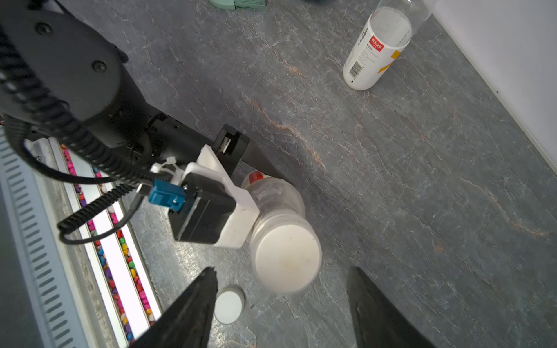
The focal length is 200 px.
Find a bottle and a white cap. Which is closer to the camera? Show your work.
Bottle: at (395, 21), depth ~ 25.1 cm
White cap: at (285, 247), depth ~ 11.4 cm
Compare the depths: 11.4 < 25.1
Closer to the camera: white cap
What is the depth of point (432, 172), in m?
0.351
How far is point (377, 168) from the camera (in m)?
0.341
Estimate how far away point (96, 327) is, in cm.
25.3
